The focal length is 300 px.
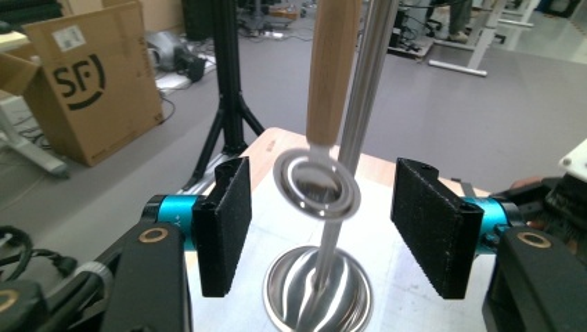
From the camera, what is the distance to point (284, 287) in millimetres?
402

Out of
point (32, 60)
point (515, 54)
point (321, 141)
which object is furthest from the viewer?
point (515, 54)

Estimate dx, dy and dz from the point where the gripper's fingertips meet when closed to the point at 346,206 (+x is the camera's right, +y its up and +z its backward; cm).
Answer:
(3.0, -2.3, -11.2)

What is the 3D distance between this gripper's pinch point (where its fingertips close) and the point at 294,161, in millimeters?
111

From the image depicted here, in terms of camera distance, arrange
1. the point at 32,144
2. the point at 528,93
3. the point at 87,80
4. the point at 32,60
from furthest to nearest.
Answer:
the point at 528,93 > the point at 32,144 > the point at 87,80 > the point at 32,60

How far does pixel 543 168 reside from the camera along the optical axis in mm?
1683

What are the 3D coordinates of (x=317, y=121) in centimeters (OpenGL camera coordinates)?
(1.5, 2.8, -18.5)

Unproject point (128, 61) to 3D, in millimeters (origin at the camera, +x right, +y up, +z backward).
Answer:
(-810, 511, -1458)

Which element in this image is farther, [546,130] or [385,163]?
[546,130]

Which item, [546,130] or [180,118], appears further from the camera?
[546,130]

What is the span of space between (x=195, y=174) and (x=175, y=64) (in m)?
1.19

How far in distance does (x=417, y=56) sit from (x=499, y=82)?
0.73 metres

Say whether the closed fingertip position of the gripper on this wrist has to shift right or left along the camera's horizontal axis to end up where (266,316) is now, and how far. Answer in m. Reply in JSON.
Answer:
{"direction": "left", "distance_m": 0.044}

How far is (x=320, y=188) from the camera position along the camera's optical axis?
8.83 inches

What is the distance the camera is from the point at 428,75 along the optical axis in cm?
258.2

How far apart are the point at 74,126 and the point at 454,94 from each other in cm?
247.7

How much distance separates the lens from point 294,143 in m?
0.69

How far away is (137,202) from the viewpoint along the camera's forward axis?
52.08 inches

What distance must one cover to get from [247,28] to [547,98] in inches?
109.47

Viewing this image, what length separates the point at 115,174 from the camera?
4.736ft

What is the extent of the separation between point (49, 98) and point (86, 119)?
0.15 meters

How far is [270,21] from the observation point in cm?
336.6

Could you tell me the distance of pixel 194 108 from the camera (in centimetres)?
195.2

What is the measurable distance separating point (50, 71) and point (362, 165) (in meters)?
1.27

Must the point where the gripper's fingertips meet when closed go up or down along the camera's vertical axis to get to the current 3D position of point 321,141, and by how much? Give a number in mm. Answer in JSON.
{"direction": "up", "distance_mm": 23}

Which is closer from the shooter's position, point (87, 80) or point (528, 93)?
point (87, 80)

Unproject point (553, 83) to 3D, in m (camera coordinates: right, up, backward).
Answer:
(2.276, 0.724, -2.618)
